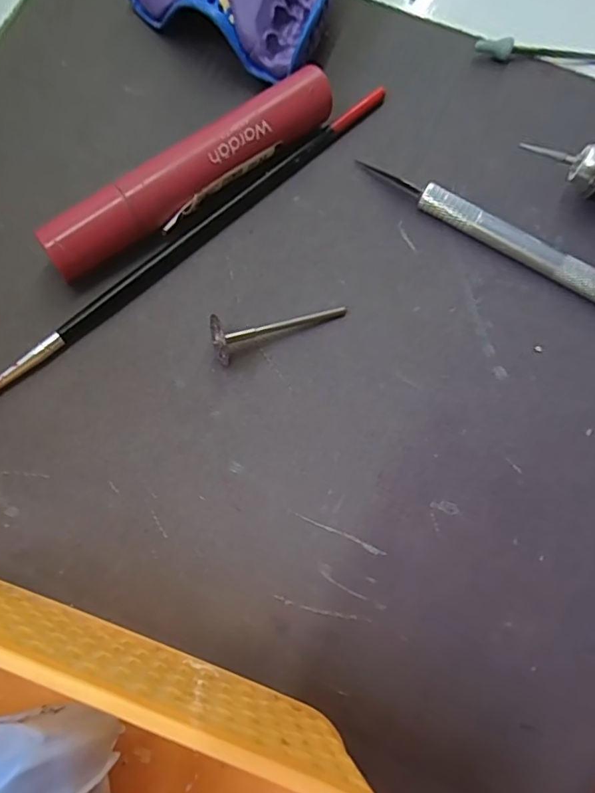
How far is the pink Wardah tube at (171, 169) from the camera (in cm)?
16.2
